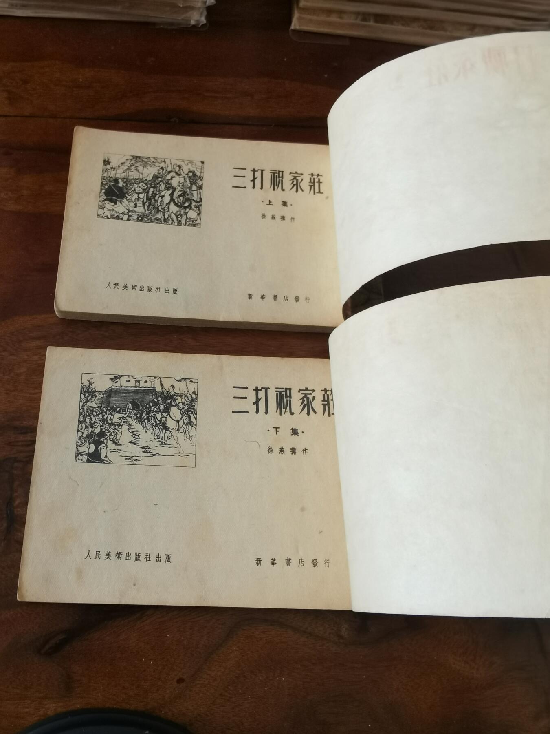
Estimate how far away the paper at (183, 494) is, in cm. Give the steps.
Edges: (31, 477), (339, 477)
True size ≈ 13.0 cm
Size in the image = 339 − 31 = 308 px
Focal length ≈ 570 px
Distance from the camera = focal length × true size / size in the image = 570 × 13.0 / 308 = 24.1 cm
